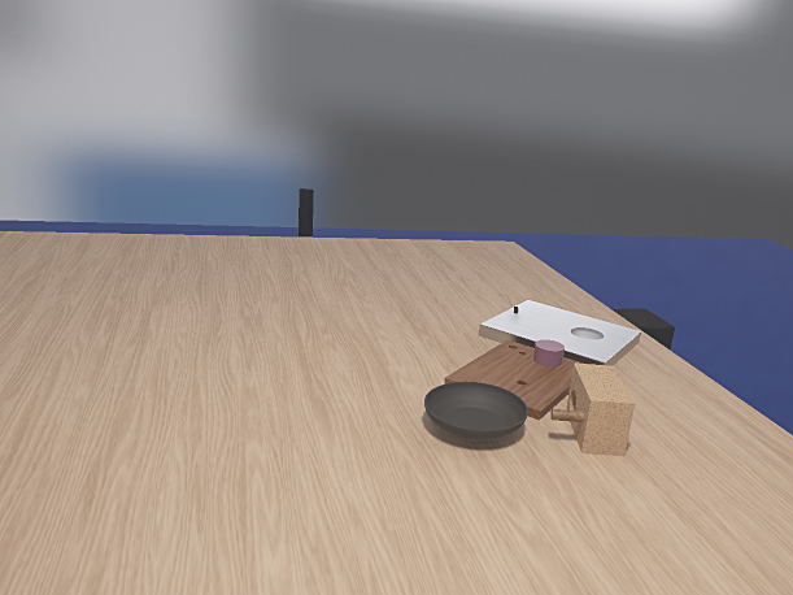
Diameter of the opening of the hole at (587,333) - 0.035 meters
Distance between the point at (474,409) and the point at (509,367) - 0.088 meters
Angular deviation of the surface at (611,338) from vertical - 90 degrees
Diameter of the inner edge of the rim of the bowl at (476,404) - 0.078 meters
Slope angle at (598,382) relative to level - 0 degrees
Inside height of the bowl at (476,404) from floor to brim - 0.016 meters
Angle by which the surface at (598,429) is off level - 90 degrees
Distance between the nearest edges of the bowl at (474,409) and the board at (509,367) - 0.010 meters
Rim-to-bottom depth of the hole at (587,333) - 0.003 meters
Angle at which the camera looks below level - 19 degrees
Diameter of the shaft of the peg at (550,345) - 0.028 meters
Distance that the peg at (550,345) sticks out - 0.016 meters
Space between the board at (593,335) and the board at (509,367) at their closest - 0.006 meters
